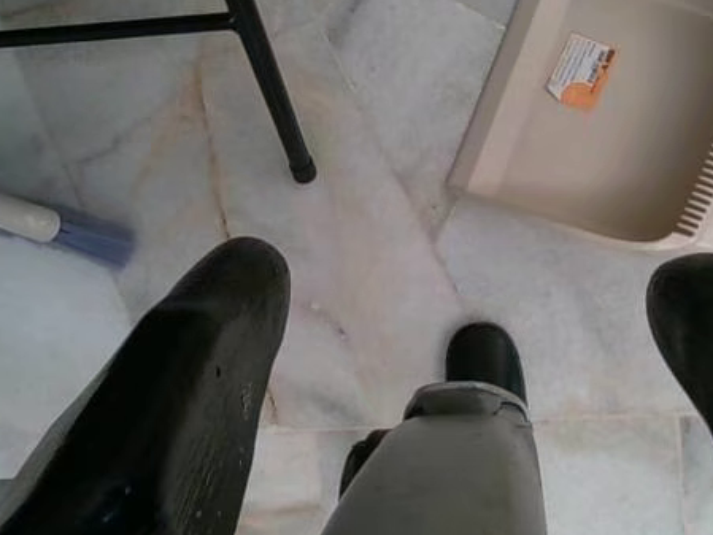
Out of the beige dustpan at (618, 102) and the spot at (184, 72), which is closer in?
beige dustpan at (618, 102)
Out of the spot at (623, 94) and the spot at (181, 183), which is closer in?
spot at (623, 94)
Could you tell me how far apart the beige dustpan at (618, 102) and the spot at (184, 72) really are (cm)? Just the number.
44.3
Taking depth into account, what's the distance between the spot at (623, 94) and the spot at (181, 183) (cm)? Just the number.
45.2
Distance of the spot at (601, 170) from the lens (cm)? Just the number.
58.6
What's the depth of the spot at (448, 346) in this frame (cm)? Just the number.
63.2
